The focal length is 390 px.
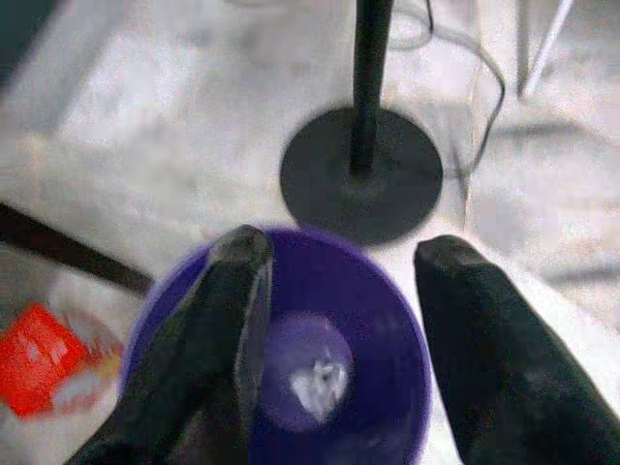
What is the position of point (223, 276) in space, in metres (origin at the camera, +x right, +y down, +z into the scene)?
(-0.015, 0.008, 0.070)

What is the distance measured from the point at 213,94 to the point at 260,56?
0.128 metres

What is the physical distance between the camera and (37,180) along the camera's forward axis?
30.11 inches

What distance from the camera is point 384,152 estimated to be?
0.693m

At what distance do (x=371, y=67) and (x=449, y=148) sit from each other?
0.312 metres

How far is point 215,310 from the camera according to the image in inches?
2.45

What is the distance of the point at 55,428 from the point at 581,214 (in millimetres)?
919

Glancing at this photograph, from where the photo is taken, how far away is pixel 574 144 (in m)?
0.707

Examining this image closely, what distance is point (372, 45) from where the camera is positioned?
0.440m

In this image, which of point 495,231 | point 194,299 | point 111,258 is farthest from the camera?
point 495,231

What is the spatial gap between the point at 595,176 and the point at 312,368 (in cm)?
58.5

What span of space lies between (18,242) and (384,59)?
44.6 cm

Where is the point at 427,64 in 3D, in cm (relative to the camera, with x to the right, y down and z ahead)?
(23.6, -32.8, 78.6)

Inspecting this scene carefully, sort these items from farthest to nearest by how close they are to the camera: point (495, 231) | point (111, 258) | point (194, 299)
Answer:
1. point (495, 231)
2. point (111, 258)
3. point (194, 299)

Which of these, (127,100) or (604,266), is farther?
(127,100)

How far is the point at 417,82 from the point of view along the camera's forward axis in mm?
773

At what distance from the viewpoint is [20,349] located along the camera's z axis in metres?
0.527

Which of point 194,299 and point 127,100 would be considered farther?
point 127,100

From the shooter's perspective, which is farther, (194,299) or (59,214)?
(59,214)

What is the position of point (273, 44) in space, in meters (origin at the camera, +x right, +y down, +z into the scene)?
(-0.076, -0.387, 0.825)

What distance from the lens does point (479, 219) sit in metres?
0.676

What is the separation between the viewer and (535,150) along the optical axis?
0.708m

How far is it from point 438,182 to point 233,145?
0.379 meters
